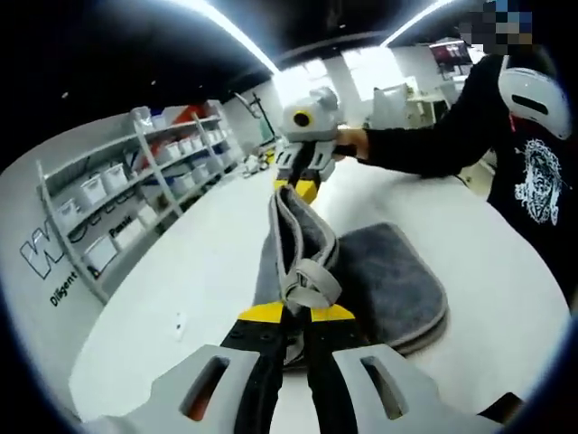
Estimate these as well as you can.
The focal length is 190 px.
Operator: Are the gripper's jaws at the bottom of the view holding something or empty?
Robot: They are holding part of a grey cloth.
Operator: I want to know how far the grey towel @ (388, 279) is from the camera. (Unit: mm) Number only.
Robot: 191
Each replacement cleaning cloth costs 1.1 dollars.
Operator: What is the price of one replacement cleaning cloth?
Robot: 1.1 dollars
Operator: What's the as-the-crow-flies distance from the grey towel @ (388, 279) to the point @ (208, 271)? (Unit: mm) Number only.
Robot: 378
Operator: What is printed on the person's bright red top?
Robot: The top is black, not red, and it has a white graphic printed on it.
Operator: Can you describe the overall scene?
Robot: Two grippers with yellow parts are handling a grey cloth over a white table, with more grey cloth lying on it. A person in black holds the far gripper on the right, and shelves of white bins stand along the wall on the left. Bright strip lights run across a dark ceiling.
